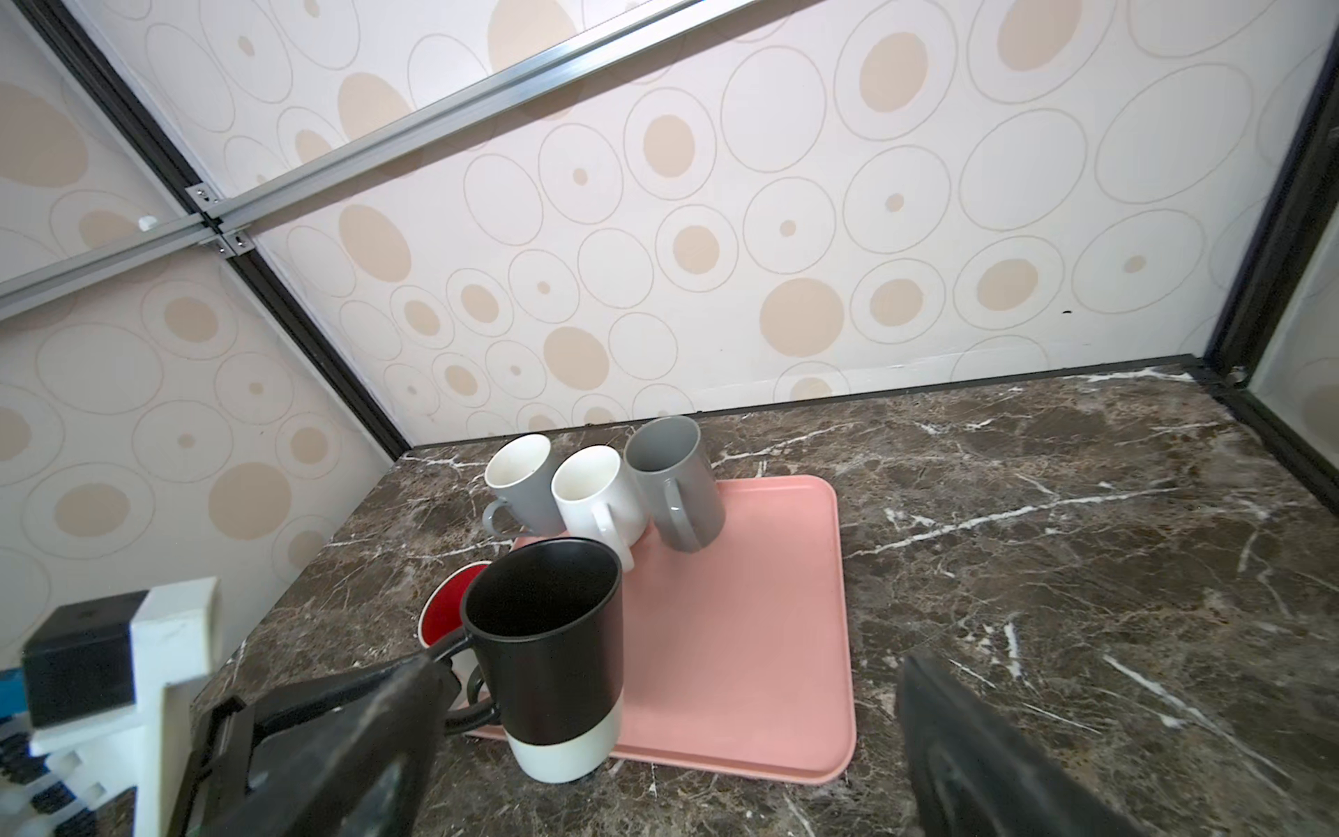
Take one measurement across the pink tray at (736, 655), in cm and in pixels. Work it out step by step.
Real size ≈ 26.5 cm
Edges: (732, 774), (751, 479)
Apparent size = √((751 - 732)² + (774 - 479)²) = 296 px
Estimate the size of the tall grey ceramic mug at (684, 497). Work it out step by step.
Real size ≈ 13.2 cm
Edges: (653, 421), (705, 545)
Apparent size = √((705 - 653)² + (545 - 421)²) = 134 px
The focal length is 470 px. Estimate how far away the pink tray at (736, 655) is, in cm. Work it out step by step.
Distance from the camera = focal length · real size / apparent size = 470 · 26.5 / 296 = 42.1 cm
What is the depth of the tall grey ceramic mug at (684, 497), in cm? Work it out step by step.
Distance from the camera = focal length · real size / apparent size = 470 · 13.2 / 134 = 46.3 cm
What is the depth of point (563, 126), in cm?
52.0
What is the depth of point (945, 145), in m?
0.457
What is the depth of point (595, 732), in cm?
25.9
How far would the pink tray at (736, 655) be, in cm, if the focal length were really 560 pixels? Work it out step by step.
Distance from the camera = focal length · real size / apparent size = 560 · 26.5 / 296 = 50.1 cm
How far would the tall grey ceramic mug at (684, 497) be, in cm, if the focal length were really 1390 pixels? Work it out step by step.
Distance from the camera = focal length · real size / apparent size = 1390 · 13.2 / 134 = 136.9 cm
